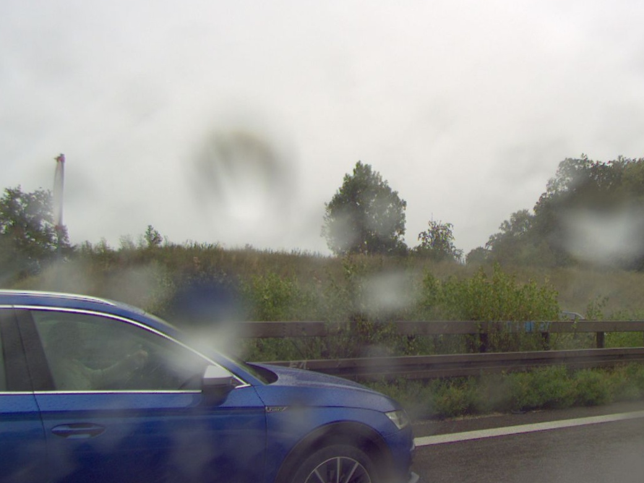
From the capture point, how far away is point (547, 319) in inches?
370

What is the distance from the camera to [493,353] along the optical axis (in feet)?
28.1

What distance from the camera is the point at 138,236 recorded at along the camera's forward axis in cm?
3804

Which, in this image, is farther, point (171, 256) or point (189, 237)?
point (189, 237)

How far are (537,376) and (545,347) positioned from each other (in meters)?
0.68

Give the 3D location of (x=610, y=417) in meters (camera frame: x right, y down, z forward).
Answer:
(3.75, 2.19, 7.57)

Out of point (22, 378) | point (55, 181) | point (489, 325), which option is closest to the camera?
point (22, 378)

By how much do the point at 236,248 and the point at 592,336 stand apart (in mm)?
32106

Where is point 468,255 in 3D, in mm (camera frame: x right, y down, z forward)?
(12332, 1119, 50499)

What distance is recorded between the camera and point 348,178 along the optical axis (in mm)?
60566

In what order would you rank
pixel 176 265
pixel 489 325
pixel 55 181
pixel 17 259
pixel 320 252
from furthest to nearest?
pixel 17 259, pixel 320 252, pixel 176 265, pixel 489 325, pixel 55 181

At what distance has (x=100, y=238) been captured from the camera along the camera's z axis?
37.0 meters

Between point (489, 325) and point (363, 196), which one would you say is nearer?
point (489, 325)

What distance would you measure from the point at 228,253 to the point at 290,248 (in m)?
5.41

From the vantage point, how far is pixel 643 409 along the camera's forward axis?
7.98 m

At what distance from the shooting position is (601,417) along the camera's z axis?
7.78 metres

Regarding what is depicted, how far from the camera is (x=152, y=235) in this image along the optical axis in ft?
132

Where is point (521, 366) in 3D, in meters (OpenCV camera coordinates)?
(2.94, 1.76, 8.70)

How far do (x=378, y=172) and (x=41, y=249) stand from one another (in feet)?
120

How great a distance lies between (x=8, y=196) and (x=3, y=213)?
1898 millimetres

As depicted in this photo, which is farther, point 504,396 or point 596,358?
point 596,358

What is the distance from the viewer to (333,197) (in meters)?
61.9

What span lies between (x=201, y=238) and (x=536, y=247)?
104ft
